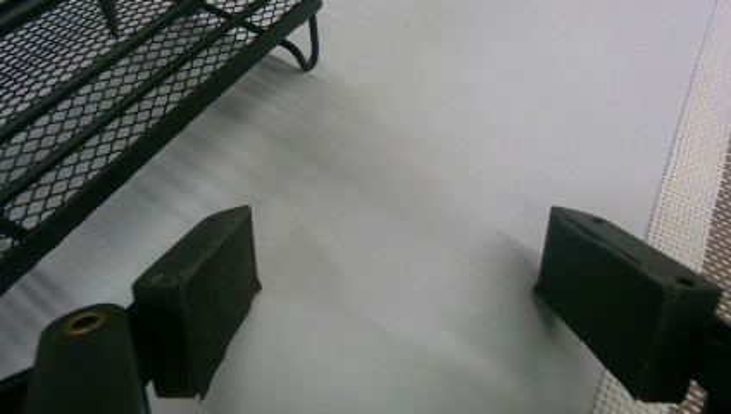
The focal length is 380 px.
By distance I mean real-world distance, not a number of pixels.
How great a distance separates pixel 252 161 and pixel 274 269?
40 millimetres

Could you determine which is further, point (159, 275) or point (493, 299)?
point (493, 299)

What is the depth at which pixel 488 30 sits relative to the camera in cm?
15.5

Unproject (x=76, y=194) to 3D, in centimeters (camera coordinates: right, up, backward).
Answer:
(-6.4, 0.3, -8.3)

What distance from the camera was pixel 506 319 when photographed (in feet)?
0.326

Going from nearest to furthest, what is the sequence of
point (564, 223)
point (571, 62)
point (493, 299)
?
point (564, 223) < point (493, 299) < point (571, 62)

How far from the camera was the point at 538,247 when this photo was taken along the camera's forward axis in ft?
0.357

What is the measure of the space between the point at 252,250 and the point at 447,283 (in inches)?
2.09

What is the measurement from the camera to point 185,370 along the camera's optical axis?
0.062 meters

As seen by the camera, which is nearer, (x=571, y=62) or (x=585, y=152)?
(x=585, y=152)

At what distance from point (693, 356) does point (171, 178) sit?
136 millimetres

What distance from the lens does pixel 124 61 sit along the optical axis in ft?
0.497

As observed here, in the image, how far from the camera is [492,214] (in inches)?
4.49

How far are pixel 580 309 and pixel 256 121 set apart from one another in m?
0.113

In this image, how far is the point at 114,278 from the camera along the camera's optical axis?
107 millimetres

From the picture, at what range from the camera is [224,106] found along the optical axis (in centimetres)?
13.8

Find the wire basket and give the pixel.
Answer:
[104,104]

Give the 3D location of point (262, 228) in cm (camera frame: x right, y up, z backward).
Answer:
(-3.1, -0.7, -11.4)
